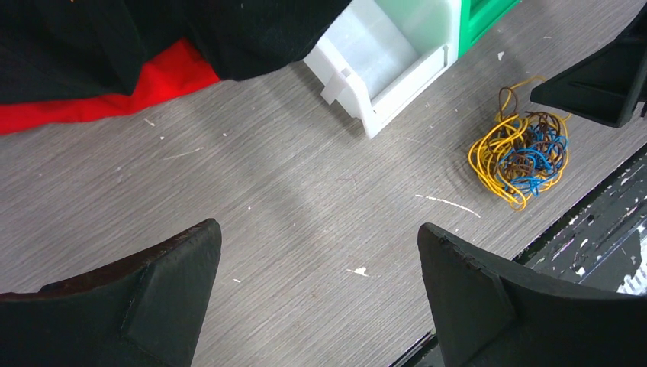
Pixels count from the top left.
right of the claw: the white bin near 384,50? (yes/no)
yes
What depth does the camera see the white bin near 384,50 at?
13.2 inches
